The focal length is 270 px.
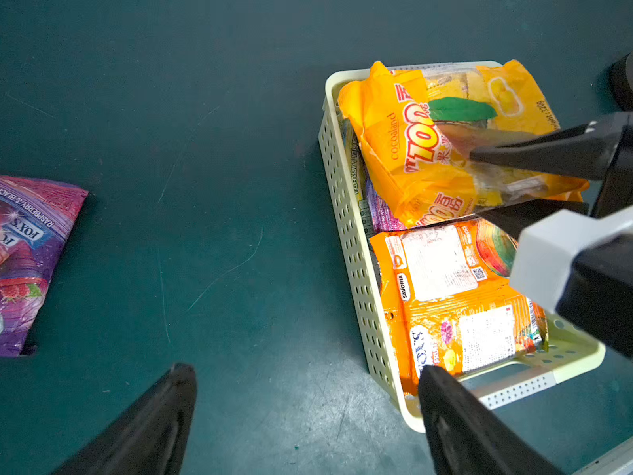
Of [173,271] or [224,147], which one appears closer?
[173,271]

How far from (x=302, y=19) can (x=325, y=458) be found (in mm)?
480

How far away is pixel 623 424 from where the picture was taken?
34.0 cm

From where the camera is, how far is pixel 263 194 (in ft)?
0.974

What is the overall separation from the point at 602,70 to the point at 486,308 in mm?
473

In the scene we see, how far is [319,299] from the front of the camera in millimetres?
291

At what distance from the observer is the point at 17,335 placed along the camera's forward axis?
0.215m

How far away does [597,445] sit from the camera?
0.329 meters

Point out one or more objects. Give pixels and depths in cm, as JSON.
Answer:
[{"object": "orange bag", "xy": [455, 295], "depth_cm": 24.6}]

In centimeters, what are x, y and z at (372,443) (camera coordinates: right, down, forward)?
(5.7, 19.6, 27.9)

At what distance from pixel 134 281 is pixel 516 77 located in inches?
15.59

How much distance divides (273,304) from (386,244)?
0.130 meters

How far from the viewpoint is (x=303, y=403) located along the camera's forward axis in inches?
10.70

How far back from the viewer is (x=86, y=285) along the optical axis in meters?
0.249

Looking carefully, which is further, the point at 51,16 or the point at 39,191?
the point at 51,16

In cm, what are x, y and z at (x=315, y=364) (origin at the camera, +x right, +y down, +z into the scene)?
(-0.1, 12.3, 28.0)

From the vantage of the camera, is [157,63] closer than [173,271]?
No

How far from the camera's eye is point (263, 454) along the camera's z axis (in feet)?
0.843
